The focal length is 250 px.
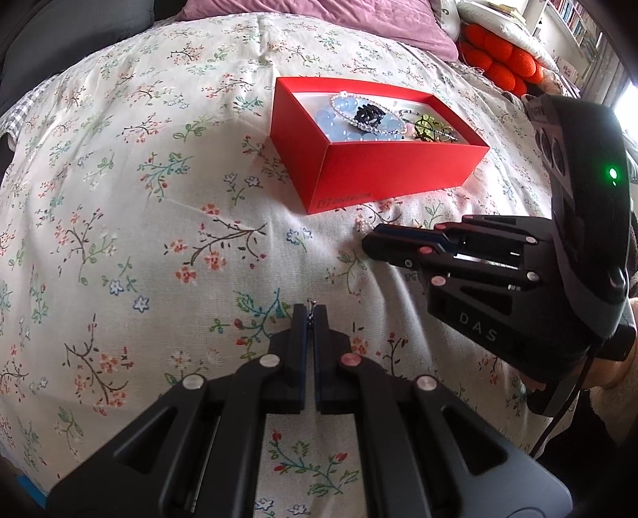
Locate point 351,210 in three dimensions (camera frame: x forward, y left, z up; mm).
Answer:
(166, -30, 28)

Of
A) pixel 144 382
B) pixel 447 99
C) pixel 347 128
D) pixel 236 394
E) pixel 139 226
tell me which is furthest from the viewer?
pixel 447 99

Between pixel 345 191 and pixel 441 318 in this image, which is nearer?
pixel 441 318

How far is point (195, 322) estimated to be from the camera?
0.110 m

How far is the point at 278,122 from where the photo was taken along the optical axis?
165 mm

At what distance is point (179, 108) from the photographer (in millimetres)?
189

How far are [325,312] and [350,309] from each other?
2.4 cm

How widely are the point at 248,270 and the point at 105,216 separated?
0.112m

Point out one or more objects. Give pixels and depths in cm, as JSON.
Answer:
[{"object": "floral bedspread", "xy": [120, 223], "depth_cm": 12.4}]

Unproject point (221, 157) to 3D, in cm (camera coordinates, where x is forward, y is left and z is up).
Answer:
(16.2, 6.4, 6.9)

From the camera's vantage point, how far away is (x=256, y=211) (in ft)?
0.481

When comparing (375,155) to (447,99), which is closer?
(375,155)

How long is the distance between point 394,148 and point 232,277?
11.9cm

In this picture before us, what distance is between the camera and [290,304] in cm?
12.7

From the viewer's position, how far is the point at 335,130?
145 mm

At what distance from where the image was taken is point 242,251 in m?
0.133

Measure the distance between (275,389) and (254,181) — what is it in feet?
0.422

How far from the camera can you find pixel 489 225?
5.17 inches
